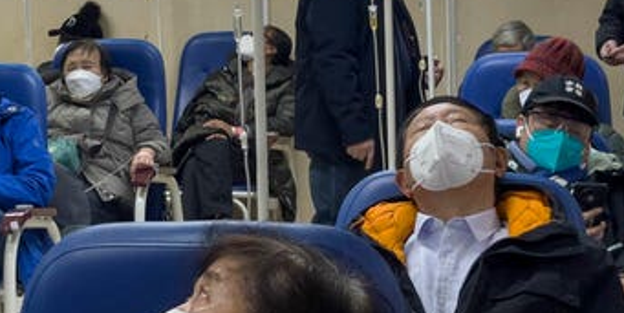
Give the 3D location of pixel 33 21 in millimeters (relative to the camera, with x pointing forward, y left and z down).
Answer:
(9647, 1382, -673)

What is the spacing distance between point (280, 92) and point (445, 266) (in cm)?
500

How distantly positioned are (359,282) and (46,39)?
7.56 meters

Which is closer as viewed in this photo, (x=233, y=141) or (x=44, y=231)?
(x=44, y=231)

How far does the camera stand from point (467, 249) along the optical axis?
3263mm

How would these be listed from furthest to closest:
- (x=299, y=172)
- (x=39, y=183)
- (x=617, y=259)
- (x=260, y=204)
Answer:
(x=299, y=172) > (x=39, y=183) > (x=617, y=259) > (x=260, y=204)

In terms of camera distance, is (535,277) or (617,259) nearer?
(535,277)

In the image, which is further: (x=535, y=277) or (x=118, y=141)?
(x=118, y=141)

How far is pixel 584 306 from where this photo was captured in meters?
3.01

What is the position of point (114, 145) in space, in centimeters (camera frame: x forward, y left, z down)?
(707, 72, -4)

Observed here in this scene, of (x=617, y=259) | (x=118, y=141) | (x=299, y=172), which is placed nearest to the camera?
(x=617, y=259)

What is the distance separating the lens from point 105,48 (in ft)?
24.5

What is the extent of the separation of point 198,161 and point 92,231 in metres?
5.37

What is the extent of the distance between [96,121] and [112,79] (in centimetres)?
19

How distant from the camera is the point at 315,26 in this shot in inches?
232

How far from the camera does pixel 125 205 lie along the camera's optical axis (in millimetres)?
7042

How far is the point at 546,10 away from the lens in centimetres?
906

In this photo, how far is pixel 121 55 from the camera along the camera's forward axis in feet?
24.6

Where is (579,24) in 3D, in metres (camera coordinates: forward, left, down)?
(9.01, -1.23, -0.61)

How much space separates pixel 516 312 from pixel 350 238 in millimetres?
727

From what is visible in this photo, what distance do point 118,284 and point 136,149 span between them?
4704 millimetres

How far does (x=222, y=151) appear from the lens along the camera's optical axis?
7770 millimetres

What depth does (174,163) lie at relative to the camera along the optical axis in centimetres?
783
